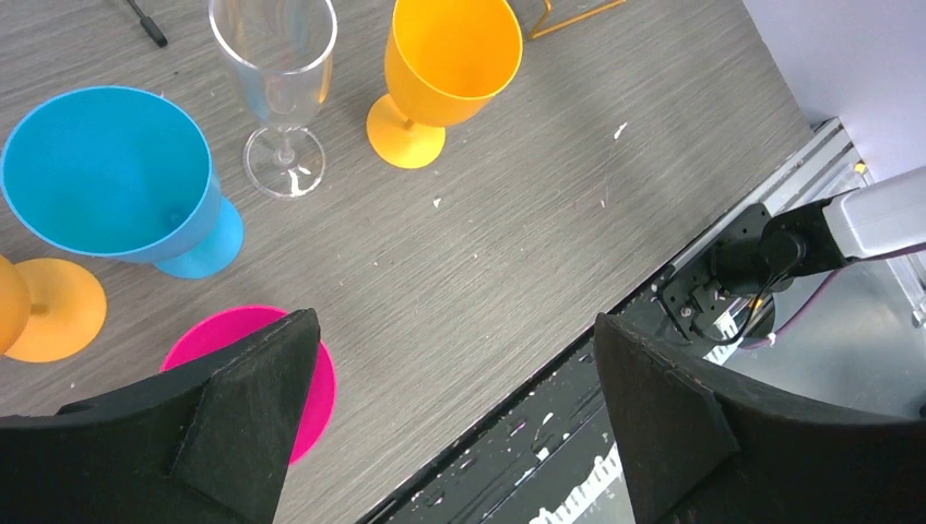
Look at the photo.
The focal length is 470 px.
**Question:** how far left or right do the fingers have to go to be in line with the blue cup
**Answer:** 208 millimetres left

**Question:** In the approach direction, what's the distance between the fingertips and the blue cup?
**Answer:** about 138 millimetres

